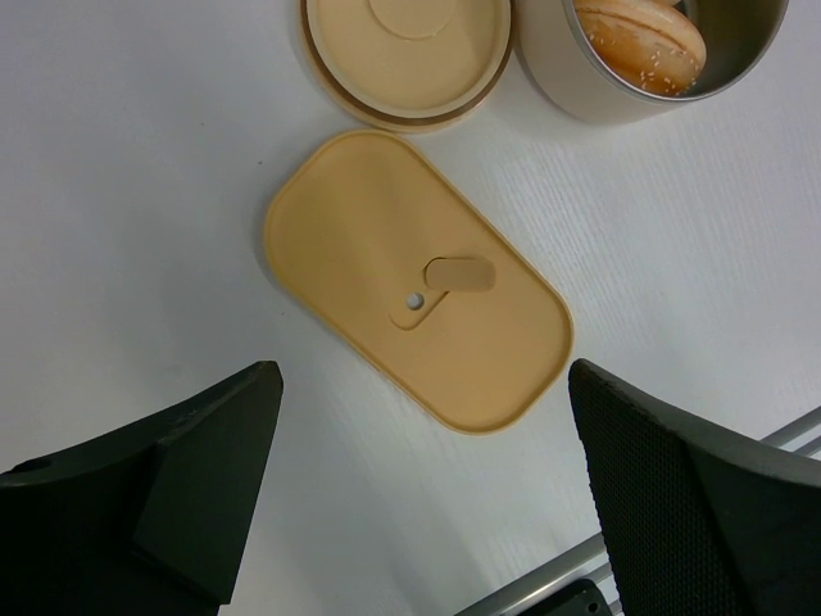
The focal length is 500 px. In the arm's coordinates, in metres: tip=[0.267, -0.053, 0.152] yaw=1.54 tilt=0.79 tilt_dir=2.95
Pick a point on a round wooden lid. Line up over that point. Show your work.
Round wooden lid: at (409, 53)
Spot straight below the gripper: (384, 320)
Gap right in the picture: about 0.015 m
Gap up in the picture: about 0.143 m
Picture right, in the arm's axes = (cos(yaw), sin(yaw)) = (cos(1.54), sin(1.54)) = (0.031, 1.000)
Picture up, in the arm's axes = (-sin(yaw), cos(yaw)) = (-1.000, 0.031)
Move = gap right * picture right + gap up * picture up = 0.015 * (0.031, 1.000) + 0.143 * (-1.000, 0.031) = (-0.143, 0.019) m
New position = tip + move = (0.267, -0.053) + (-0.143, 0.019) = (0.124, -0.034) m
Length of the move = sqrt((-0.143)^2 + 0.019^2) = 0.144 m
Lined up before moving (within 0.02 m)? 0.144 >= 0.02, so no
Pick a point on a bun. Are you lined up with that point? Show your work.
Bun: at (639, 44)
Spot straight below the gripper: (384, 320)
Gap right in the picture: about 0.117 m
Gap up in the picture: about 0.134 m
Picture right, in the arm's axes = (cos(yaw), sin(yaw)) = (cos(1.54), sin(1.54)) = (0.031, 1.000)
Picture up, in the arm's axes = (-sin(yaw), cos(yaw)) = (-1.000, 0.031)
Move = gap right * picture right + gap up * picture up = 0.117 * (0.031, 1.000) + 0.134 * (-1.000, 0.031) = (-0.130, 0.121) m
New position = tip + move = (0.267, -0.053) + (-0.130, 0.121) = (0.137, 0.068) m
Length of the move = sqrt((-0.130)^2 + 0.121^2) = 0.178 m
Lined up (within 0.02 m)? 0.178 >= 0.02, so no
